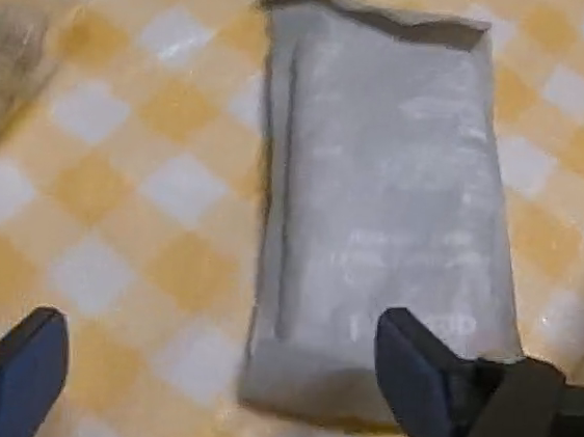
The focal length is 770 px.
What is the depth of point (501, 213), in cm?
20.9
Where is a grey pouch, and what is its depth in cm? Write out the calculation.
Position in the image: (387, 205)
Edge pixels: (269, 200), (503, 214)
Size in pixels = sqrt((503 - 269)^2 + (214 - 200)^2) = 234 px
Physical size: about 6.7 cm
Distance = focal length * physical size / size in pixels = 770 * 6.7 / 234 = 22.0 cm
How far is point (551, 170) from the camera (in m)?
0.24
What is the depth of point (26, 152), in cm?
22.8
